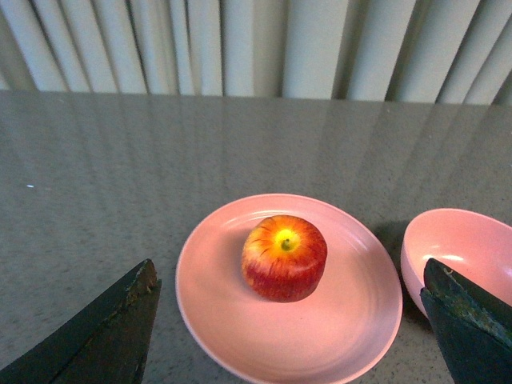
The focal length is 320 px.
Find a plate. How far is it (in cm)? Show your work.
Location: (324, 338)
Edge pixels: (176, 287), (400, 290)
Size in pixels = sqrt((400 - 176)^2 + (290 - 287)^2) = 224 px
Actual size: about 19.0 cm
Depth = focal length * actual size / size in pixels = 320 * 19.0 / 224 = 27.1 cm
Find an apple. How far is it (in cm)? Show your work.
Location: (285, 248)
Edge pixels: (274, 301), (291, 216)
Size in pixels = sqrt((291 - 274)^2 + (301 - 216)^2) = 87 px
Actual size: about 7.0 cm
Depth = focal length * actual size / size in pixels = 320 * 7.0 / 87 = 25.7 cm
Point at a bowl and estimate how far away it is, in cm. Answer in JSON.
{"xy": [468, 240], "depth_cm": 31.7}
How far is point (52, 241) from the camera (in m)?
0.326
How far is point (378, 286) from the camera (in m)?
0.289
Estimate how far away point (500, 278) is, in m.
0.304
